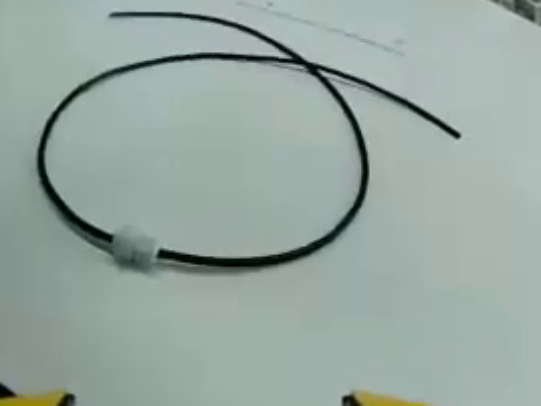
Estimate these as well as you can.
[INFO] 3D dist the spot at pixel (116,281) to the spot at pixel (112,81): 24.0 centimeters
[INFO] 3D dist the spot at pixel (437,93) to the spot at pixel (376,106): 10.7 centimeters
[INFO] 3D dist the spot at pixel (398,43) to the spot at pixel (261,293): 46.3 centimeters
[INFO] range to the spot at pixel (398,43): 57.4 centimeters
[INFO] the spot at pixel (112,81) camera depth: 40.7 centimeters
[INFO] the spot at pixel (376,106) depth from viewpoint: 44.3 centimeters
